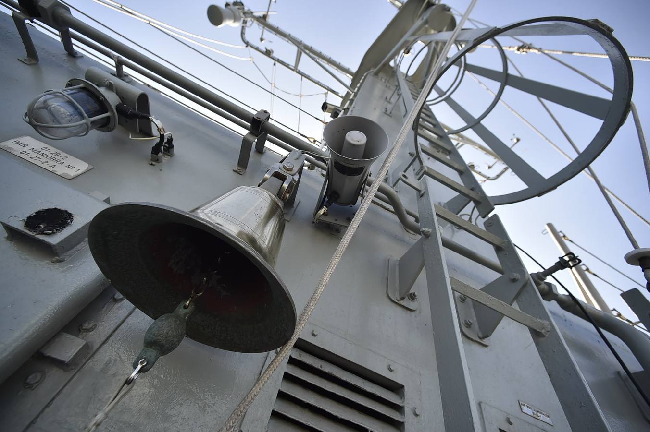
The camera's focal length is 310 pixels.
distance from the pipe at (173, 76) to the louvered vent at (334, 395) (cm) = 127.3
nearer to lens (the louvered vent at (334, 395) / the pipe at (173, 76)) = louvered vent
